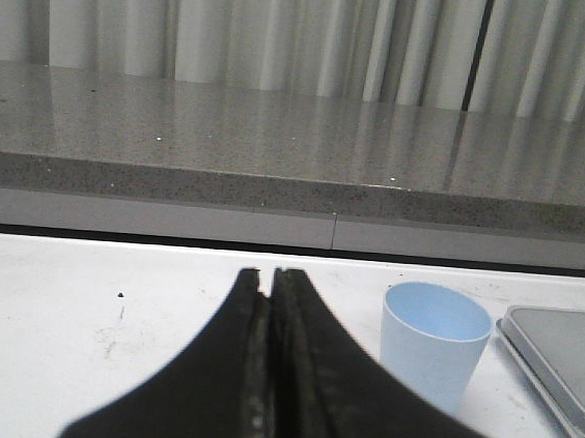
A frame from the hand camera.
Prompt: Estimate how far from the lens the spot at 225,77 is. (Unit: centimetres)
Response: 105.9 centimetres

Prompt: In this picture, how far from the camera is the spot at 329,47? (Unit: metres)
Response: 0.998 metres

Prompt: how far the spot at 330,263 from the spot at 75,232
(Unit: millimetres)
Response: 300 millimetres

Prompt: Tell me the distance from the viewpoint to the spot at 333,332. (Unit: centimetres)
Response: 9.2 centimetres

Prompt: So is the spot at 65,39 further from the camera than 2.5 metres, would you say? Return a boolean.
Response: false

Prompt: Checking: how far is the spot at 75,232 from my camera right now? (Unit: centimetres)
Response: 59.0 centimetres

